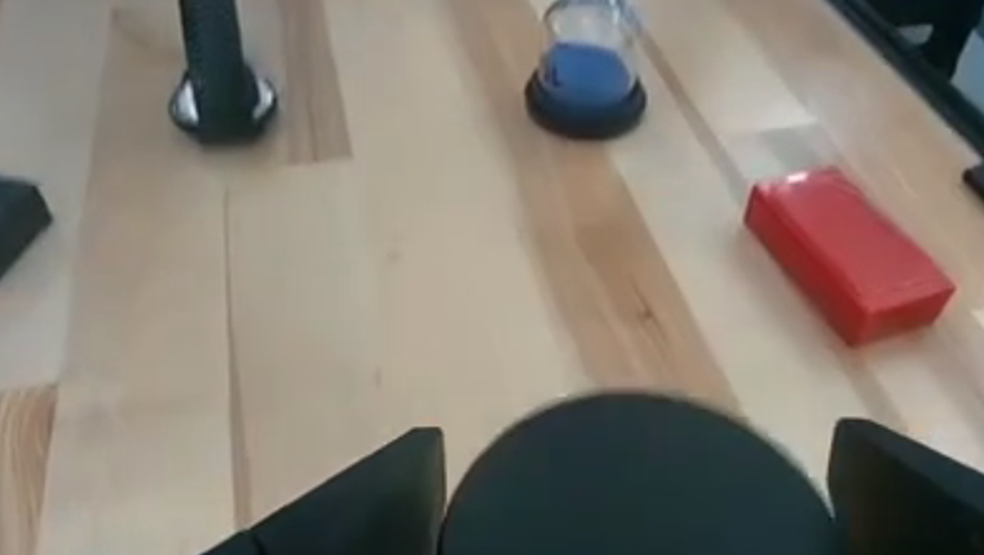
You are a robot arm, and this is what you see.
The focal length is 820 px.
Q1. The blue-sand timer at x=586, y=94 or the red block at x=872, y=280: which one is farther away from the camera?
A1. The blue-sand timer.

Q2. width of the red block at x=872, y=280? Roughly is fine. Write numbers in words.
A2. Thirty-five millimetres.

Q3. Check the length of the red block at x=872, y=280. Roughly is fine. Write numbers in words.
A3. Sixty-three millimetres.

